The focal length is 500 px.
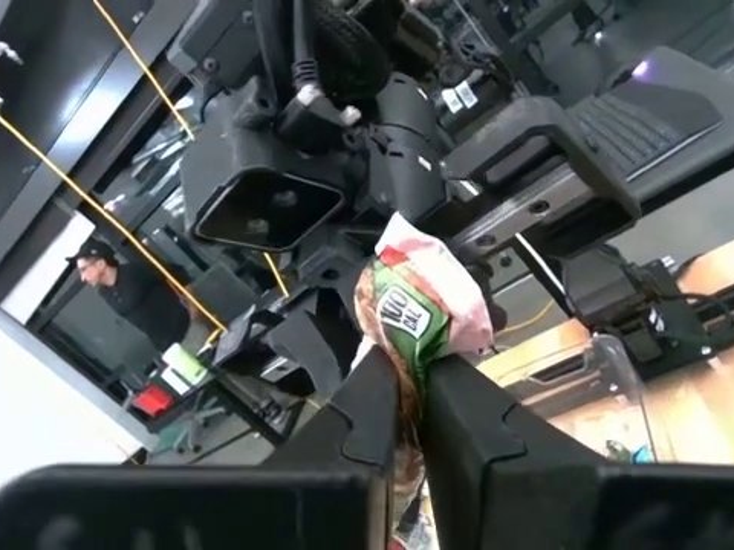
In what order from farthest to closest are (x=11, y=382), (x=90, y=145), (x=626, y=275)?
(x=11, y=382) > (x=90, y=145) > (x=626, y=275)

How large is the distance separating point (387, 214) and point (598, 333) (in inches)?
19.25

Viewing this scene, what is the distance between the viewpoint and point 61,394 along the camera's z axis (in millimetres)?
4495

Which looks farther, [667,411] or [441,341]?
[667,411]

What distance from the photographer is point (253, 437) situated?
3818 mm

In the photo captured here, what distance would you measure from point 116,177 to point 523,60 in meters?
3.024

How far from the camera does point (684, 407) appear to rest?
54.9 centimetres

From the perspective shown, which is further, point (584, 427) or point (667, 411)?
point (584, 427)

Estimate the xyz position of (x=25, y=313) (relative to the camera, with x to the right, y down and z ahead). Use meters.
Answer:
(-2.988, 0.341, 4.205)

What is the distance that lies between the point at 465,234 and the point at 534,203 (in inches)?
1.02

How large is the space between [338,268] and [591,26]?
12.349 feet

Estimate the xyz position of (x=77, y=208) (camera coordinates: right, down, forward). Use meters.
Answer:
(-2.247, -0.515, 3.757)

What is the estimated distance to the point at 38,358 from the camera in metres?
4.423

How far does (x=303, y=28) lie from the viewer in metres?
0.192

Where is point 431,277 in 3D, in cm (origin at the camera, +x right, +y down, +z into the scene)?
(1.3, 0.0, 9.7)

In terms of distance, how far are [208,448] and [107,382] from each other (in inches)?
54.51

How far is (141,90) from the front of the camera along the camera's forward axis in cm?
335.1

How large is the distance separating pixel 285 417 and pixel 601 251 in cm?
329.7

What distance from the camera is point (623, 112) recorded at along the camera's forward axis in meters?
1.042

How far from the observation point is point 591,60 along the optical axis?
3.263m

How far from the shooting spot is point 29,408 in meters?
4.210

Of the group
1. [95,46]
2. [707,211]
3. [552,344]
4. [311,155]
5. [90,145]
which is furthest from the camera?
[90,145]

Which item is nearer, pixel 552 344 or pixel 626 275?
pixel 626 275
